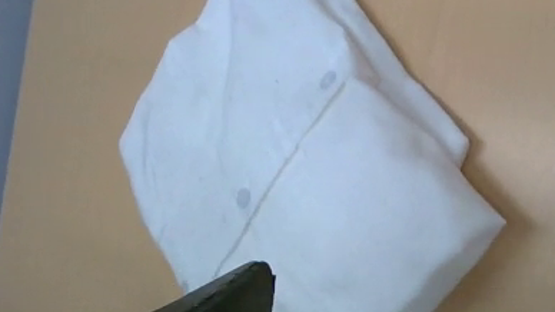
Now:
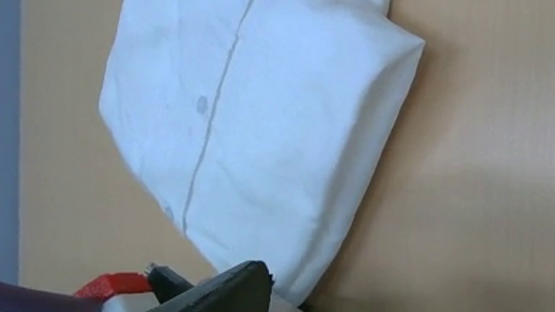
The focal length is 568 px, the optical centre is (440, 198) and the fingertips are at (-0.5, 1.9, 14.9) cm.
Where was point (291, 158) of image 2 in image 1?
[335, 289]
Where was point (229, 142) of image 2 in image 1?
[268, 248]
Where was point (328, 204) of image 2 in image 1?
out of view
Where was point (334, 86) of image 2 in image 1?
[400, 245]
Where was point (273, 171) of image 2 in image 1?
[313, 296]
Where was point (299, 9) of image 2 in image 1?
[375, 149]
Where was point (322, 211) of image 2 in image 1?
out of view
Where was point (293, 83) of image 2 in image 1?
[354, 223]
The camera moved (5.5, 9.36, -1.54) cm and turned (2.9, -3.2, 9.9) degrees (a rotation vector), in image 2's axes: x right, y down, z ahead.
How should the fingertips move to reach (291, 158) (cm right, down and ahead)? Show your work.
In image 1: (335, 289)
Lens distortion: small
Without the rotation = (335, 289) rotated by (-2.9, 3.2, -9.9) degrees = (386, 332)
Disparity in y = 332 - 158 = 174 px
Pixels from centre = 332 - 198 = 134 px
Depth = (focal length * move down - pixels from centre * move ahead) / disparity = (568 * 9.36 - 134 * (-1.54)) / 174 = (5316.48 - (-206.36)) / 174 = 5522.84 / 174 = 31.7 cm
Right of the camera = (x - centre x) * depth / focal length = (291 - 440) * 31.7 / 568 = -8.3 cm
Down from the camera = (y - centre y) * depth / focal length = (158 - 198) * 31.7 / 568 = -2.2 cm
Offset = (right, down, depth) - fingertips = (-8.3, -2.2, 31.7) - (-0.5, 1.9, 14.9) = (-7.8, -4.1, 16.8) cm
Would closing now pinch that exact spot? no
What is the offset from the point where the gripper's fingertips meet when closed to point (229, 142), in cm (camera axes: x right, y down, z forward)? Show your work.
In image 1: (268, 248)
Lens distortion: small
Without the rotation = (268, 248) rotated by (-2.9, 3.2, -9.9) degrees = (314, 302)
Disparity in y = 302 - 142 = 160 px
Pixels from centre = 302 - 198 = 104 px
Depth = (focal length * move down - pixels from centre * move ahead) / disparity = (568 * 9.36 - 104 * (-1.54)) / 160 = (5316.48 - (-160.16)) / 160 = 5476.64 / 160 = 34.2 cm
Right of the camera = (x - centre x) * depth / focal length = (229 - 440) * 34.2 / 568 = -12.7 cm
Down from the camera = (y - centre y) * depth / focal length = (142 - 198) * 34.2 / 568 = -3.4 cm
Offset = (right, down, depth) - fingertips = (-12.7, -3.4, 34.2) - (-0.5, 1.9, 14.9) = (-12.2, -5.3, 19.3) cm
Would closing now pinch that exact spot? no
